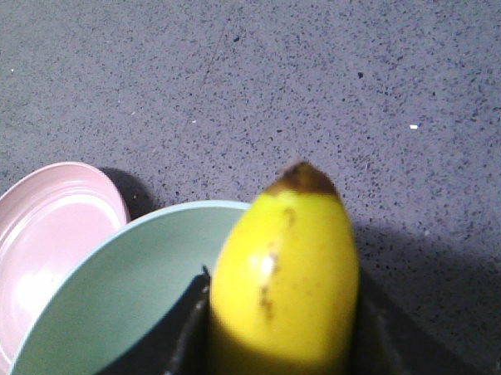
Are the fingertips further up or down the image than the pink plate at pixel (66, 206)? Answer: Down.
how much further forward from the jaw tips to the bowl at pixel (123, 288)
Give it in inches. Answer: 3.5in.
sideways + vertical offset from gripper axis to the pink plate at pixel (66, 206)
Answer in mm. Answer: 175mm to the left and 70mm down.
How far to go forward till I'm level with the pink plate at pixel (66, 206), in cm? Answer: 23.8cm.
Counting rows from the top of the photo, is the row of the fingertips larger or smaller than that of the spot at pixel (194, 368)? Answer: Smaller.
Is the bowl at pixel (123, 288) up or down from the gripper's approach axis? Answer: Down.
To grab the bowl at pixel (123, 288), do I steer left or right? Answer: Left.
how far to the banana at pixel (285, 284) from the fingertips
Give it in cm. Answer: 3.8cm.
